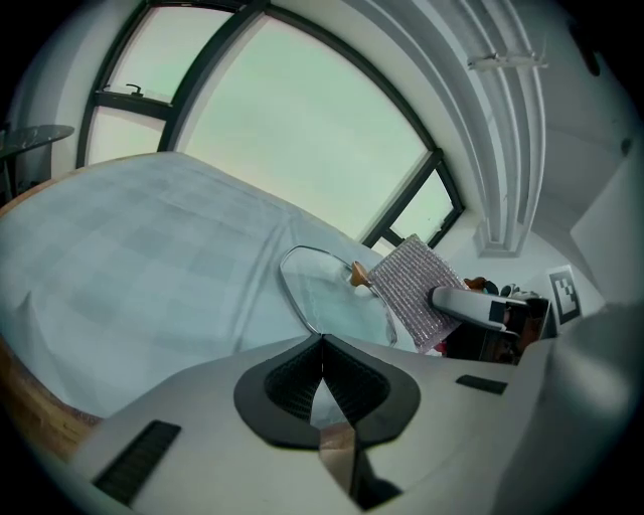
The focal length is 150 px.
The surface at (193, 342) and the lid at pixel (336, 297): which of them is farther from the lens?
the lid at pixel (336, 297)
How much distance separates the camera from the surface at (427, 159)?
around 101.4cm
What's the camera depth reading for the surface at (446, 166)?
around 104.7cm
